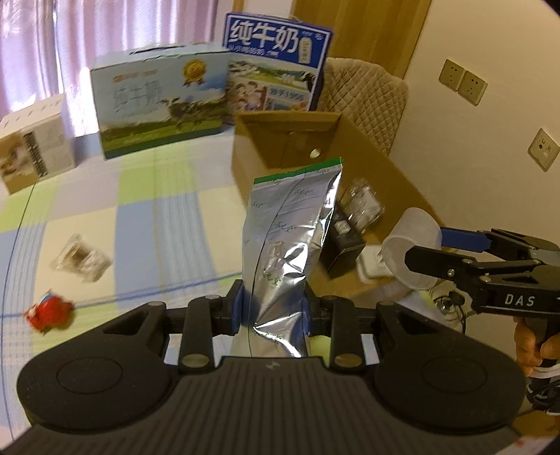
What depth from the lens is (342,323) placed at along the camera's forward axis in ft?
0.27

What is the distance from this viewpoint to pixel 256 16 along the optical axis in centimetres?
40.9

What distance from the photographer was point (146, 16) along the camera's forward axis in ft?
2.85

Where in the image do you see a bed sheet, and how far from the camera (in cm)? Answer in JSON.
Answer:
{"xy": [140, 217], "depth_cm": 38.4}

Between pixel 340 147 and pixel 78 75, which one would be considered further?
pixel 78 75

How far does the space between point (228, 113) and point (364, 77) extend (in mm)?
427

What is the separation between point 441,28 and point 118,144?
3.293ft

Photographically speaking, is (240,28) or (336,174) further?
(240,28)

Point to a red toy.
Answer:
[47,312]

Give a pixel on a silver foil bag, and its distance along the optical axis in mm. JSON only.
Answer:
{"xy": [291, 252], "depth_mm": 131}

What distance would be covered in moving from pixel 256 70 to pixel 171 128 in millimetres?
222

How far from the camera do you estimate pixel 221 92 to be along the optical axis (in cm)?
49.3

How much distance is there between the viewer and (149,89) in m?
0.40

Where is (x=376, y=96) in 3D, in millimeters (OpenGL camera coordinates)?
(335, 407, -723)

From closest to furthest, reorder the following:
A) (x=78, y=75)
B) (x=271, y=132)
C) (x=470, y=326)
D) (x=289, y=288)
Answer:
(x=289, y=288) < (x=271, y=132) < (x=470, y=326) < (x=78, y=75)

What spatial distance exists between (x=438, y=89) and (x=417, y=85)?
89mm

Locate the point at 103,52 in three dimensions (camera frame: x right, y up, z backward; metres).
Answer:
(-0.859, 0.864, -0.899)

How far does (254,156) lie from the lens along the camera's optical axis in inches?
13.26

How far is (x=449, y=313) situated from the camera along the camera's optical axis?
52.9 cm

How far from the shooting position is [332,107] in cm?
68.8

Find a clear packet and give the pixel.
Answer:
(81,259)
